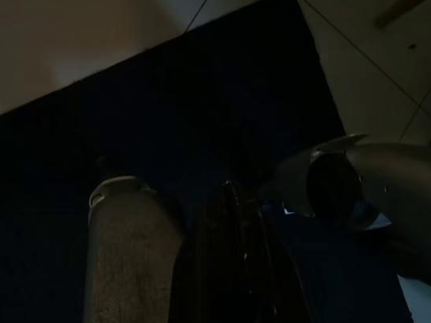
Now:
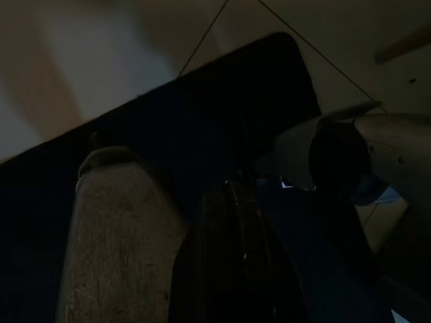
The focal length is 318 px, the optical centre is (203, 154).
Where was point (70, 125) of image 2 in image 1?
[83, 73]
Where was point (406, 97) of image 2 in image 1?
[406, 63]
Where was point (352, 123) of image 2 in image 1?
moved
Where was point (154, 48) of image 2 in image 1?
[164, 3]
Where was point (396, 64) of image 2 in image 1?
[396, 31]
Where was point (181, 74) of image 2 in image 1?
[187, 29]
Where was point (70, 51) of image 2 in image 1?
[84, 3]
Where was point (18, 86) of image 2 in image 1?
[34, 33]
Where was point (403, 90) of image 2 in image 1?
[404, 56]
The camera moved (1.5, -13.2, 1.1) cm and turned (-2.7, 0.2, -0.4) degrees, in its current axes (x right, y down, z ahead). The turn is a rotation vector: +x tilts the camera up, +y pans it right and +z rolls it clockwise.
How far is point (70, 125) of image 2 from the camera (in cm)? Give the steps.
In image 1: (83, 73)
Lens distortion: small
With the camera's turn undone = (83, 73) rotated by (2.7, -0.2, 0.4) degrees = (81, 56)
Parallax in y = 56 - 125 = -69 px
Pixels from centre = 56 - 154 = -98 px
Depth = (focal length * move down - pixels from centre * move ahead) / parallax = (318 * (-13.2) - (-98) * 1.1) / (-69) = (-4197.6 - (-107.8)) / (-69) = -4089.8 / (-69) = 59.3 cm
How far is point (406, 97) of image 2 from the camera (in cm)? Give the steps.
In image 1: (406, 63)
Lens distortion: small
With the camera's turn undone = (406, 63) rotated by (2.7, -0.2, 0.4) degrees = (408, 48)
Parallax in y = 48 - 97 = -49 px
Pixels from centre = 48 - 154 = -106 px
Depth = (focal length * move down - pixels from centre * move ahead) / parallax = (318 * (-13.2) - (-106) * 1.1) / (-49) = (-4197.6 - (-116.6)) / (-49) = -4081 / (-49) = 83.3 cm
